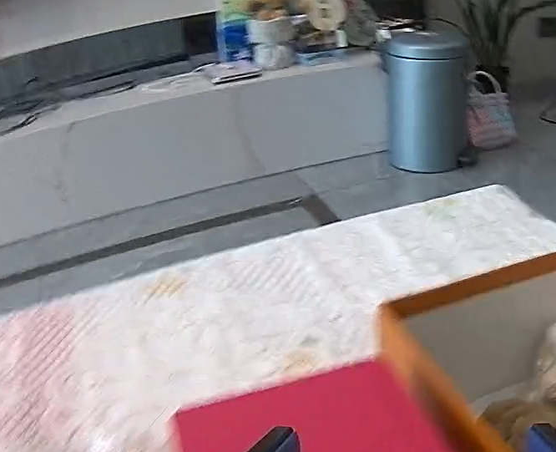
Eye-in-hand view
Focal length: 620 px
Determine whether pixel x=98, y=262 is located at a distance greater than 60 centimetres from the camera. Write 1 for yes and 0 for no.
1

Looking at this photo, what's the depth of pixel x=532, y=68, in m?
2.235 metres

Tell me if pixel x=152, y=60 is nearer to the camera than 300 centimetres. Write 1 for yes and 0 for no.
1

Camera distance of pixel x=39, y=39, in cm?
170.5 centimetres

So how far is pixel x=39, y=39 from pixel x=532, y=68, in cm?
176.9 centimetres

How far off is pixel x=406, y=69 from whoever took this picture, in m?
1.664 metres

